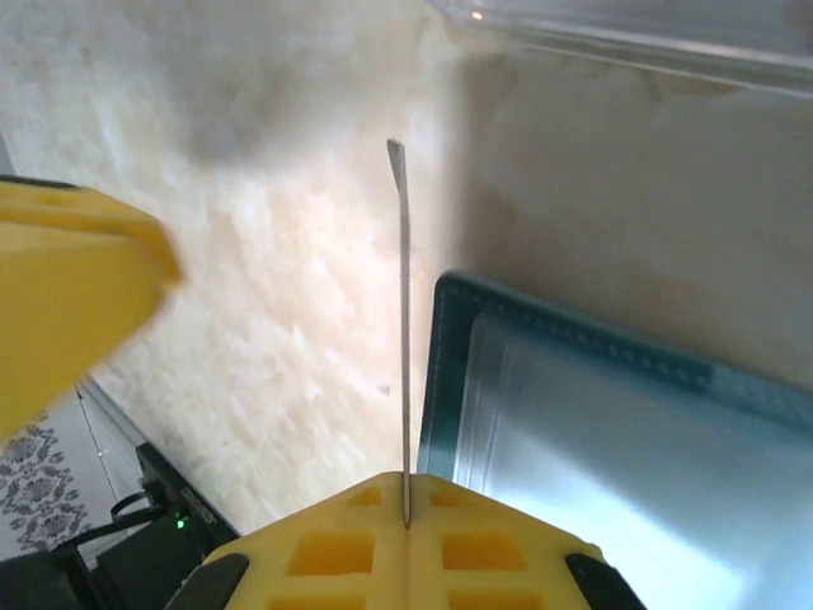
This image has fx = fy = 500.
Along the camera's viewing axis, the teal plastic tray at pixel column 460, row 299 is 0.11 metres out.
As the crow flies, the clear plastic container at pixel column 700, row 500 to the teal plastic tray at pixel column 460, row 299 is 0.06 metres.
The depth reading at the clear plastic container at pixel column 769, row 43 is 0.07 metres.
